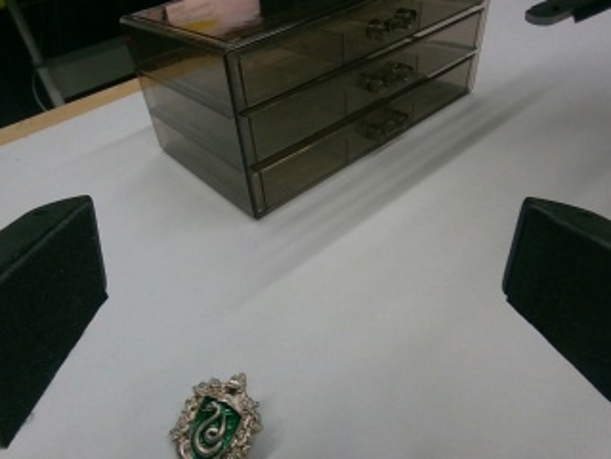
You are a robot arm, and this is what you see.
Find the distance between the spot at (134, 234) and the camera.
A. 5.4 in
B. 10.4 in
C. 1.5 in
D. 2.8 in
B

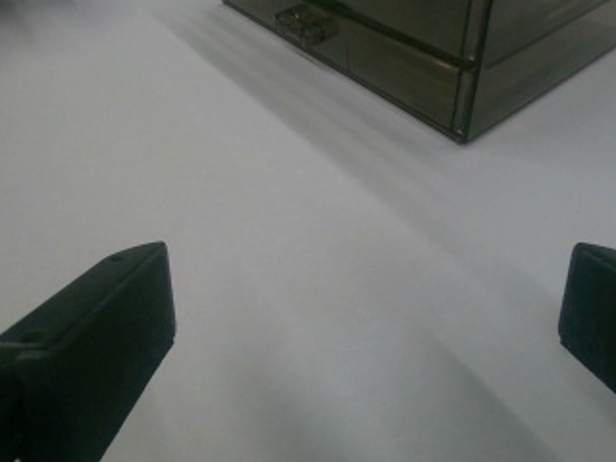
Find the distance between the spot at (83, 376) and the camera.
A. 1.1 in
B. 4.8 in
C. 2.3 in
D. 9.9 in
C

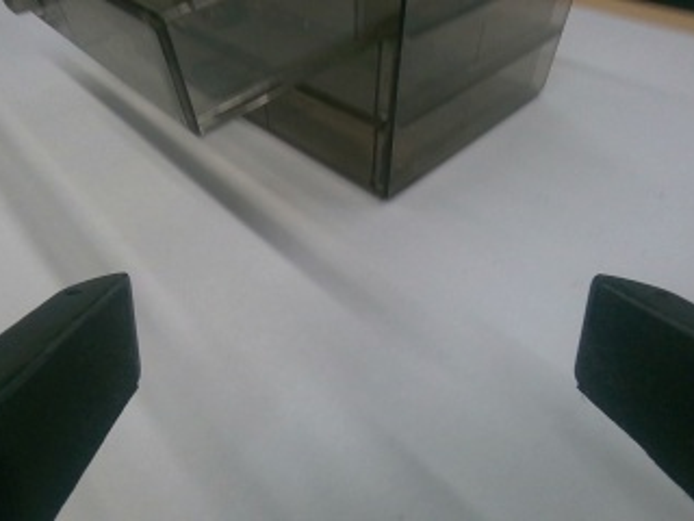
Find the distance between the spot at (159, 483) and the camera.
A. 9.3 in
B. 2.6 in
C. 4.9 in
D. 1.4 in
C

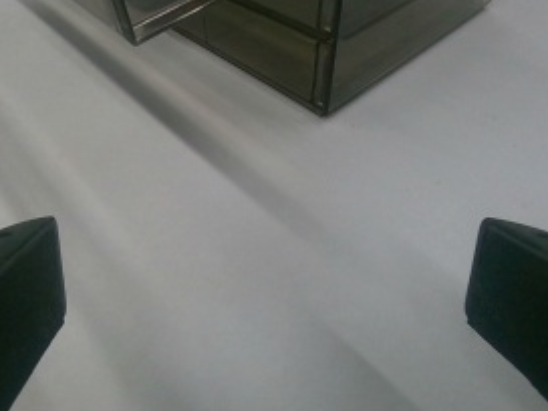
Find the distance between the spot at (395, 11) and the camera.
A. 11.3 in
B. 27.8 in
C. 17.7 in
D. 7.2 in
D

